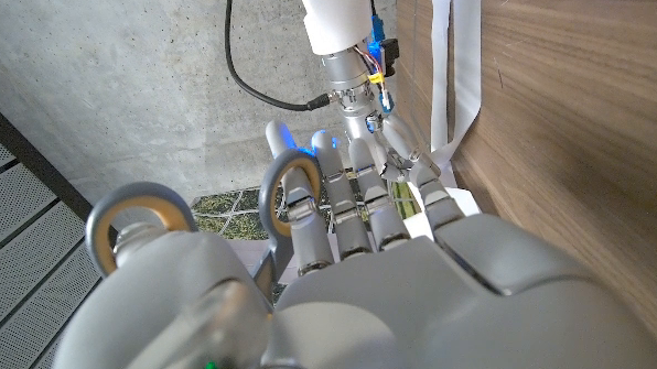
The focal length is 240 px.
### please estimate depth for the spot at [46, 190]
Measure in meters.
1.071 meters.

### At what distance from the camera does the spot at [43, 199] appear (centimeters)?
105.7 centimeters.

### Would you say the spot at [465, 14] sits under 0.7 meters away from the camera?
Yes.

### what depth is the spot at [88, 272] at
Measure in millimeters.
1180 millimeters.

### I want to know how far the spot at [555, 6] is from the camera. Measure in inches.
7.9 inches.

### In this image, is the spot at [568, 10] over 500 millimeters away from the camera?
No.

